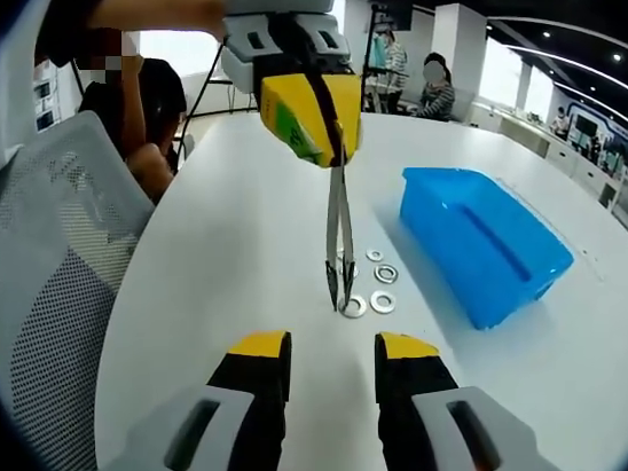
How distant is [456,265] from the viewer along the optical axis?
0.17 meters

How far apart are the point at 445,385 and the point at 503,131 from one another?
10.542 feet

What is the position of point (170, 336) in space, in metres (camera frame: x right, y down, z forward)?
(-0.101, 0.070, 0.136)

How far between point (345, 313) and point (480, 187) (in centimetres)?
22.6

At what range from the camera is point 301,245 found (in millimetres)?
212

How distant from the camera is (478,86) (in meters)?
2.85

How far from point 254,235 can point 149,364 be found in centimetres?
14.7

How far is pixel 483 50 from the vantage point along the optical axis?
239.0cm

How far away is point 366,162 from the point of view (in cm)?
36.1

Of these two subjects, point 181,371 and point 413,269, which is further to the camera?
point 413,269

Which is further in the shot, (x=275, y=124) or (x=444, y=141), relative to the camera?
(x=444, y=141)

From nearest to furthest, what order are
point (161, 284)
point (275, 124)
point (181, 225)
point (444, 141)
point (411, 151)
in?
point (275, 124) < point (161, 284) < point (181, 225) < point (411, 151) < point (444, 141)

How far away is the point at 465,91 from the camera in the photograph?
162.6 centimetres

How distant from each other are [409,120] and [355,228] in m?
0.60

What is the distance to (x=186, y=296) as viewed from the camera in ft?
0.54

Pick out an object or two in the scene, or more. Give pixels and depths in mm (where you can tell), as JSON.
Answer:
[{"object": "tweezers", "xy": [337, 220]}, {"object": "washer", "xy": [355, 308], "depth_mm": 163}]

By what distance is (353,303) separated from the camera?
0.17m

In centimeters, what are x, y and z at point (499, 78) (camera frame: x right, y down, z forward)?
(372.8, -321.7, 305.4)
